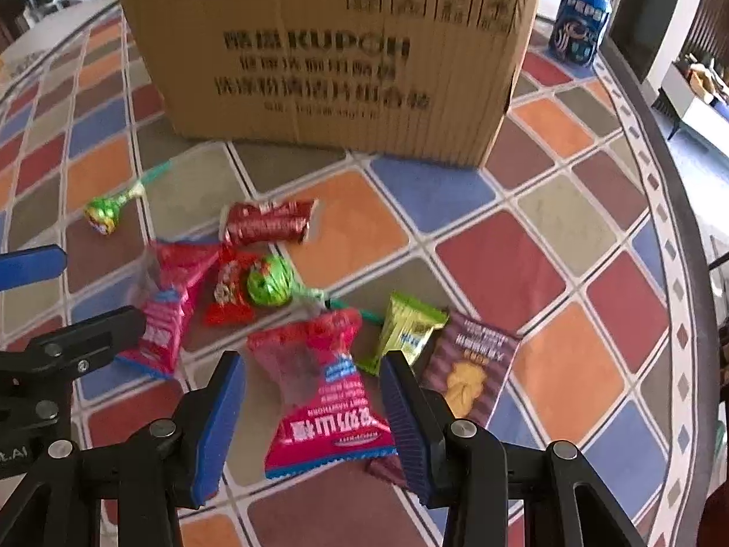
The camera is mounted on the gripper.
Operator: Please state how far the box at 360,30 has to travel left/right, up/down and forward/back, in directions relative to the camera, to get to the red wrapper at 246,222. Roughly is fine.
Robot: left: 6 centimetres, down: 9 centimetres and forward: 5 centimetres
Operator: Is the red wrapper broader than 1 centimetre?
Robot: yes
